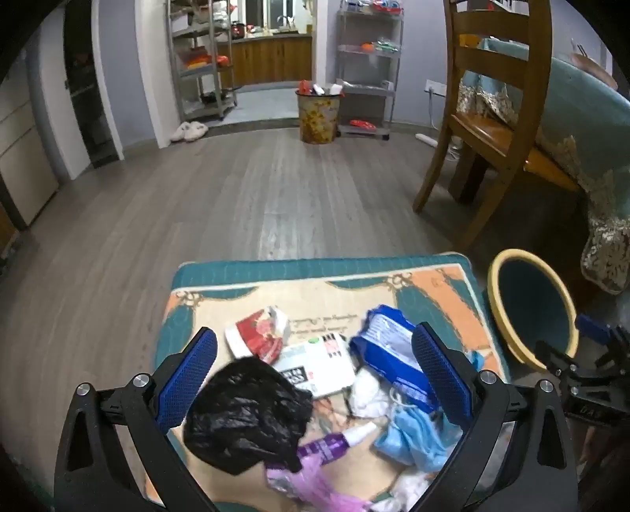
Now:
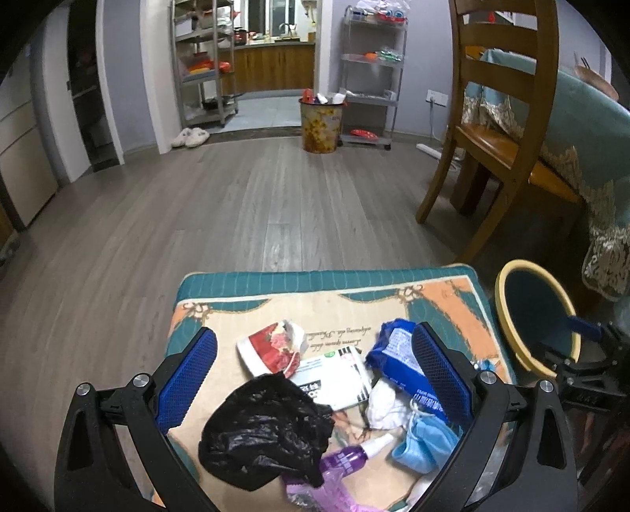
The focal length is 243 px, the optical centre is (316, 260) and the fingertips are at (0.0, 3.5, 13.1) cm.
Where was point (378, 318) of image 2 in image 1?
[365, 306]
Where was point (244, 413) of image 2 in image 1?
[225, 395]
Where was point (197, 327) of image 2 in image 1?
[188, 314]
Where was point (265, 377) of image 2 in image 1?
[243, 359]
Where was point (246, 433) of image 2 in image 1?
[227, 415]
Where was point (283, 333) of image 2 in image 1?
[268, 319]
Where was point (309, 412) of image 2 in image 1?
[287, 396]
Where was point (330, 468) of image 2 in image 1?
[310, 454]
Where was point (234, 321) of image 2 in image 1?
[223, 308]
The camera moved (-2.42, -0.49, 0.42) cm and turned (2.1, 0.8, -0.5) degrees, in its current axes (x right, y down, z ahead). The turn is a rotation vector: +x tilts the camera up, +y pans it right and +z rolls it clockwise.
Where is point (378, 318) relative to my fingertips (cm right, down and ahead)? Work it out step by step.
Same point in image 1: (365, 306)
Lens distortion: too large to triangulate
Depth by eye ≈ 32.9 cm
Right of the camera ≈ 8.9 cm
Down from the camera ≈ 8.3 cm
From the fingertips = (right, down, depth) - fingertips = (8.9, 8.3, 32.9) - (0.0, 3.5, 13.1) = (8.9, 4.8, 19.8) cm
Would closing now pinch that exact spot? no
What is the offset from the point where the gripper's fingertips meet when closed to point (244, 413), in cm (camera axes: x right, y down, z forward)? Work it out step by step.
Same point in image 1: (225, 395)
Lens distortion: too large to triangulate
Depth by eye ≈ 17.7 cm
Right of the camera ≈ -6.3 cm
Down from the camera ≈ 13.6 cm
From the fingertips = (right, down, depth) - fingertips = (-6.3, 13.6, 17.7) - (0.0, 3.5, 13.1) = (-6.3, 10.1, 4.6) cm
Would closing now pinch that exact spot? no
